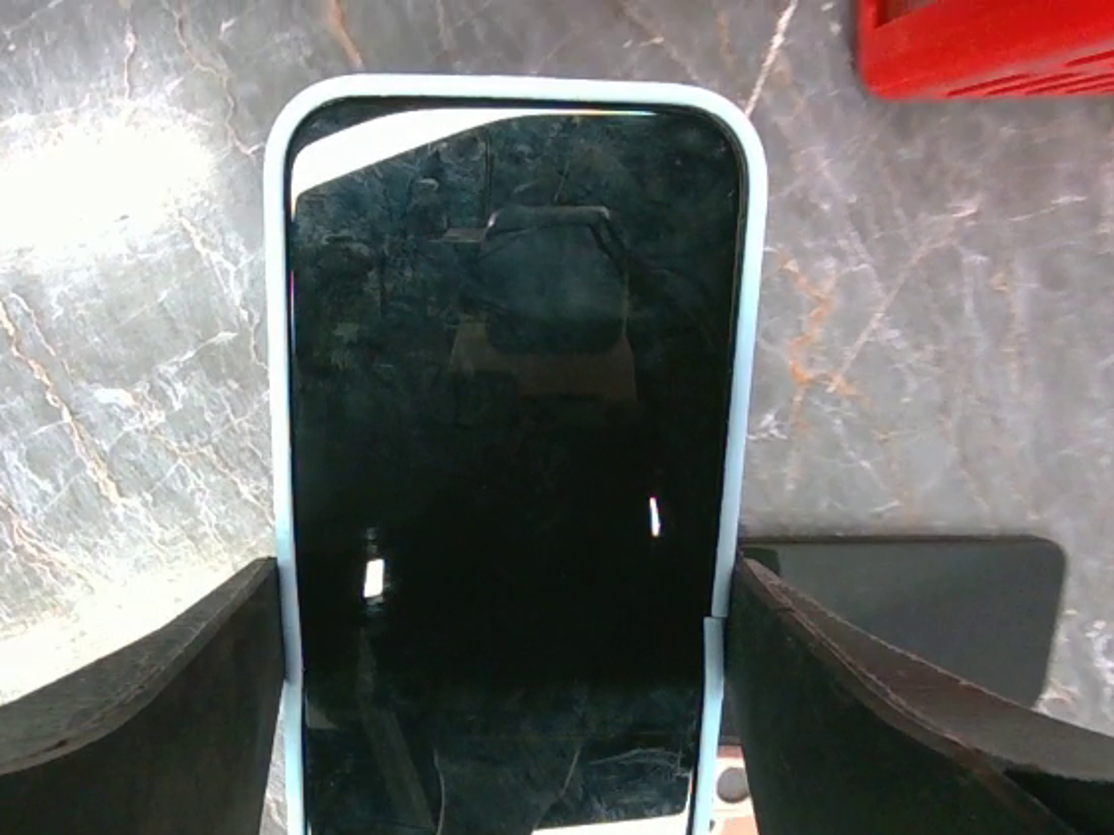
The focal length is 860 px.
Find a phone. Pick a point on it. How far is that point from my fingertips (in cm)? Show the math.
Where the fingertips would meet: at (508, 579), depth ≈ 14.9 cm
Phone: at (514, 219), depth ≈ 12.6 cm
Ahead = object depth − fingertip depth = 12.6 − 14.9 = -2.3 cm
Right of the fingertips ≈ 0.1 cm
Down from the fingertips ≈ -5.6 cm
Distance = √(ahead² + right² + down²) = √((-2.3)² + 0.1² + (-5.6)²) = 6.1 cm
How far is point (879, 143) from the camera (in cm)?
28.3
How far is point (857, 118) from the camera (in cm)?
28.0
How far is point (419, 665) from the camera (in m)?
0.14
